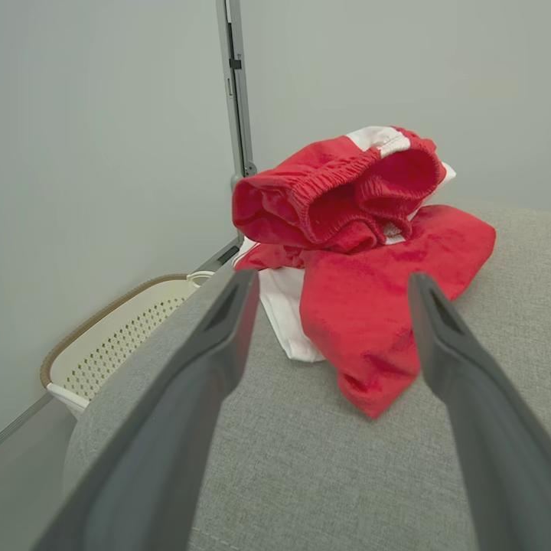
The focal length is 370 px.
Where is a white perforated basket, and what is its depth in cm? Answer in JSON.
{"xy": [89, 354], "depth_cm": 61.3}
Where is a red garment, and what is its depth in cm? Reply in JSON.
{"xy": [354, 291], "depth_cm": 27.2}
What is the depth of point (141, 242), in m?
0.70
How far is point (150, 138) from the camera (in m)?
0.66
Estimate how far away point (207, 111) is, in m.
0.79
